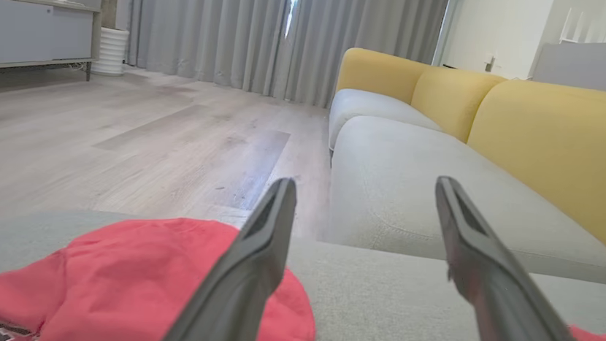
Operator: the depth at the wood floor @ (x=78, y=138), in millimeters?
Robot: 1654 millimeters
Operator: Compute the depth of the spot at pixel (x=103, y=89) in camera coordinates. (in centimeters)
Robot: 252.9 centimeters
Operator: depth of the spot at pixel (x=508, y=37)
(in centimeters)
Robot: 193.9 centimeters
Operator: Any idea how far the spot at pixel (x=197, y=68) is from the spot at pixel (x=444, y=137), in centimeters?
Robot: 288.0 centimeters
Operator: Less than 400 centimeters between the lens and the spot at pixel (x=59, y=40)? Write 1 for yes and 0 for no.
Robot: 1
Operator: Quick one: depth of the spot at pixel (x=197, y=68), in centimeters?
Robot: 364.8 centimeters
